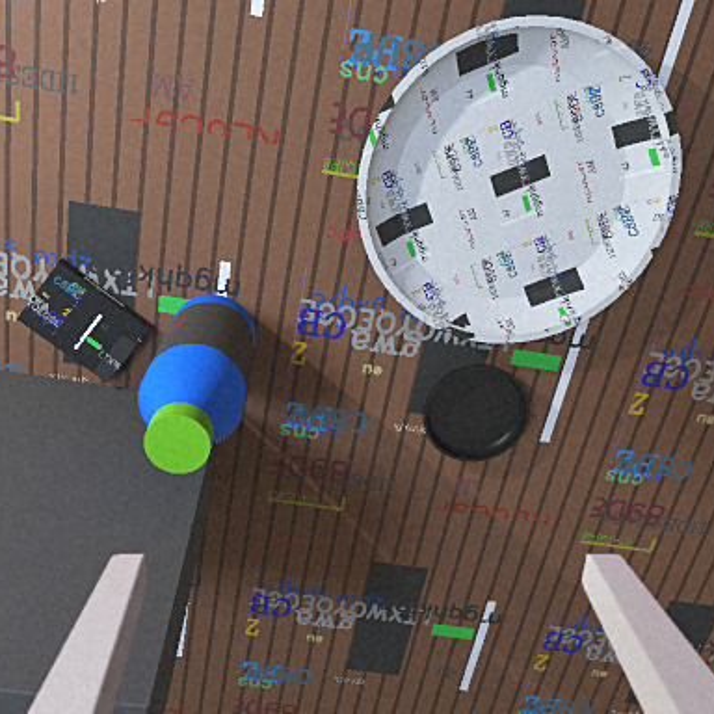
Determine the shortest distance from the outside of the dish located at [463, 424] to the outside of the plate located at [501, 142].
21mm

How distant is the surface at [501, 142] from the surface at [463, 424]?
180mm

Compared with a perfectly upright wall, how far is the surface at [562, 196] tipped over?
90 degrees

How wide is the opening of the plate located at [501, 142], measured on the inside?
170mm

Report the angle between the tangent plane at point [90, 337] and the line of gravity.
90 degrees

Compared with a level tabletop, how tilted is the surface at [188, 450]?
0 degrees

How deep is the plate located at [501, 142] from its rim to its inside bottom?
16mm

